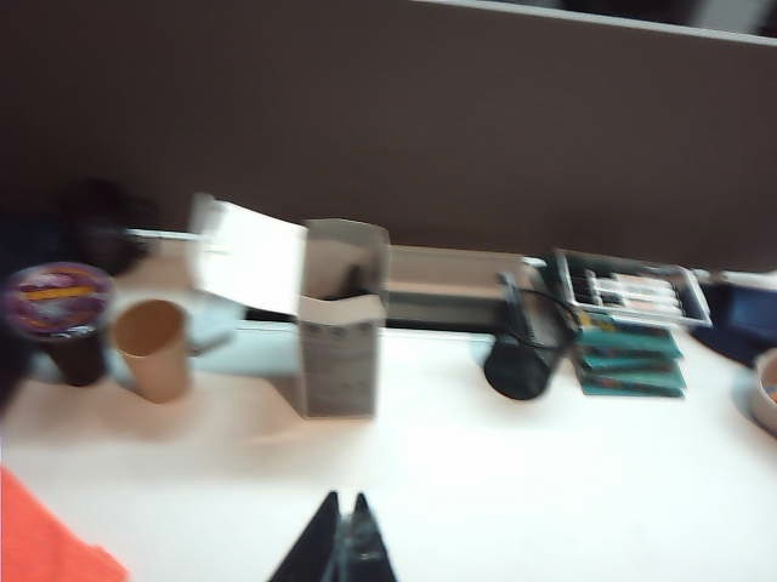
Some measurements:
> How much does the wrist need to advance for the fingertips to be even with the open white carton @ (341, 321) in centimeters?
34.6
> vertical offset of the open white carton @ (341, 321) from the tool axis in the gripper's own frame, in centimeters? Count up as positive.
-17.8
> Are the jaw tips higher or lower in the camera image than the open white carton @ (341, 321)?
lower
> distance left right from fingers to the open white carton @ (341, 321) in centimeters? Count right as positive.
-4.4
